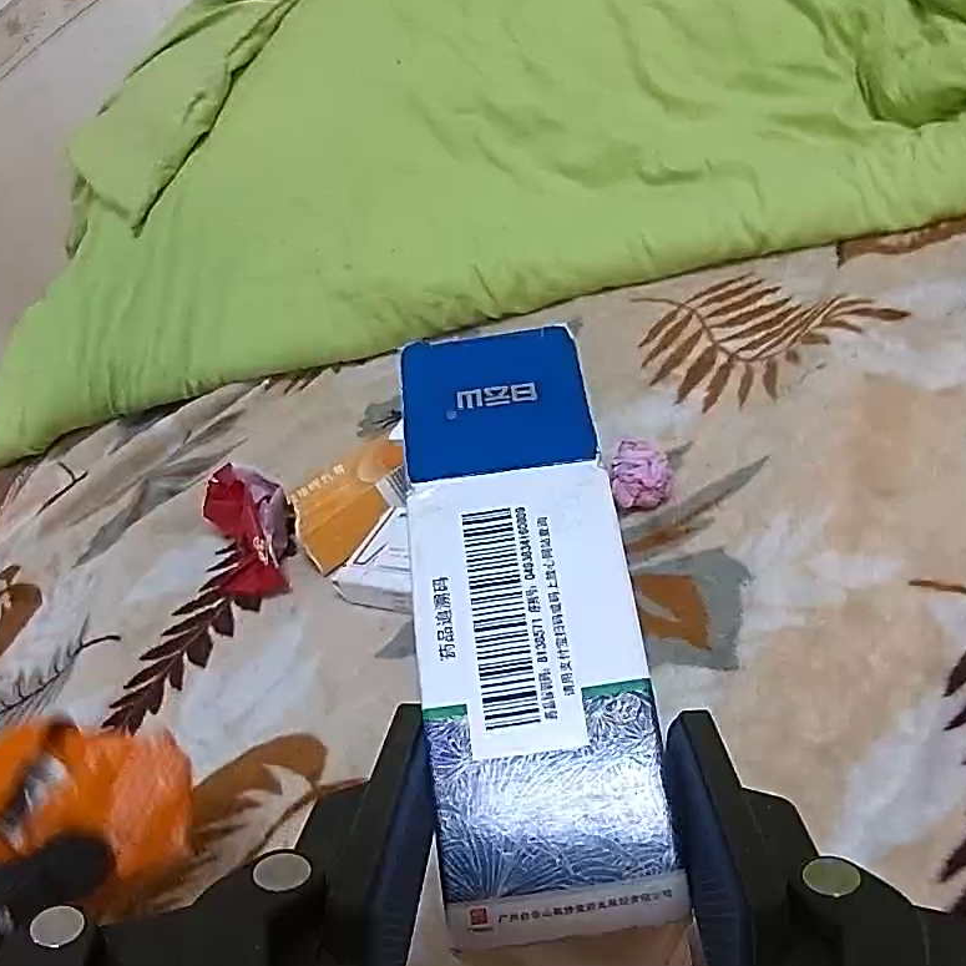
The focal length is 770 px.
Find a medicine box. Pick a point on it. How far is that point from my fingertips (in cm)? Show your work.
Where the fingertips would meet: pixel (555, 741), depth ≈ 12.9 cm
Medicine box: pixel (524, 616), depth ≈ 11.7 cm
Forward = object depth - fingertip depth = 11.7 - 12.9 = -1.2 cm
Right of the fingertips ≈ -0.5 cm
Down from the fingertips ≈ -2.3 cm
Distance = sqrt(forward^2 + right^2 + down^2) = sqrt((-1.2)^2 + (-0.5)^2 + (-2.3)^2) = 2.6 cm
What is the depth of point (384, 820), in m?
0.090
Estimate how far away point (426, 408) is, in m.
0.135
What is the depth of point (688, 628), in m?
0.274
